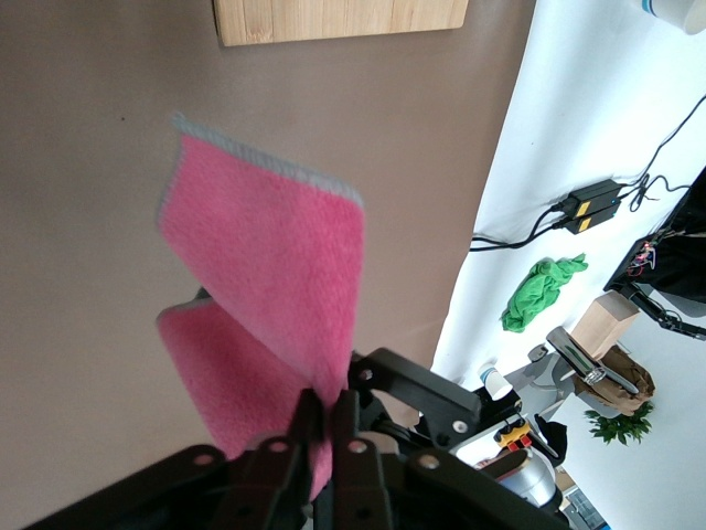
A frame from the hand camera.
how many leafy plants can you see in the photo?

just one

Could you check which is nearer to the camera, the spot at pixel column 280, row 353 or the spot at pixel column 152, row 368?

the spot at pixel column 280, row 353

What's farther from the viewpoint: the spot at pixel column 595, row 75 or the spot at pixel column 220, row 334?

the spot at pixel column 595, row 75

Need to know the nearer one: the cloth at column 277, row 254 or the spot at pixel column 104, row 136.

the cloth at column 277, row 254

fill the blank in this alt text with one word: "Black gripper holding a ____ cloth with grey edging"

pink

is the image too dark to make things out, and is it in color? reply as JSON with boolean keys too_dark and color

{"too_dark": false, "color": true}

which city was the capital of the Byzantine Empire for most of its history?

Constantinople

